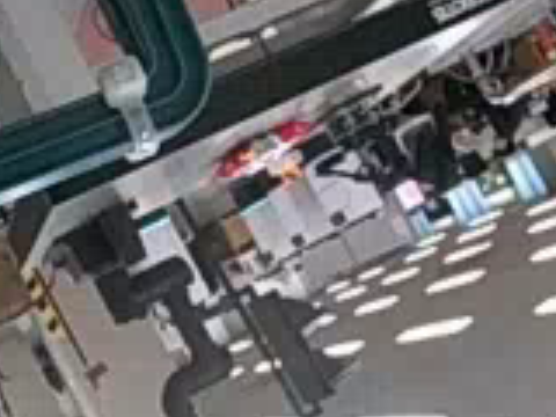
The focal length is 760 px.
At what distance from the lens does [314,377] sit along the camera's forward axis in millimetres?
4250

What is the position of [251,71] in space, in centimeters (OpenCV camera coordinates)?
(-6.4, -28.6, 165.0)

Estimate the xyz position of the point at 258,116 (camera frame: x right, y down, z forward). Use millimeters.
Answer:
(-48, -190, 1634)

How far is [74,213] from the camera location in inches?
59.01

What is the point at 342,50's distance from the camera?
68.67 inches

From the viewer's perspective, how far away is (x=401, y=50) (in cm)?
179.6

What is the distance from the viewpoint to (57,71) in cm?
145.5

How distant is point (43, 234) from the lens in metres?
1.536

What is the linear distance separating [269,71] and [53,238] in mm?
588

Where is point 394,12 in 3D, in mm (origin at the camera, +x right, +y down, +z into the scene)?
(244, -431, 1815)

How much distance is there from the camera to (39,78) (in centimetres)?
147.1

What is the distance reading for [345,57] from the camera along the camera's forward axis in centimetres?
173.7

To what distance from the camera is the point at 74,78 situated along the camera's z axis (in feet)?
4.830
